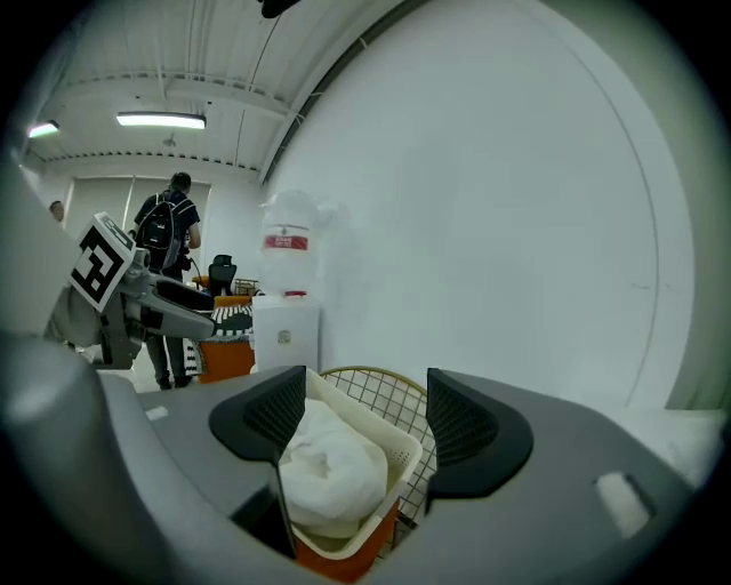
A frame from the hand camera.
How far is pixel (x=465, y=293) from me, looking through this camera, in cm? Number only.
31.5

How far is pixel (x=248, y=256) from me, looking through this camera, in cm? Number only.
276.9

How far is pixel (x=370, y=304) from me, looking through this camera, in cm? Number only.
52.3

How far is pixel (x=255, y=282) from me, looking through this camera, in cm? Number only.
243.9

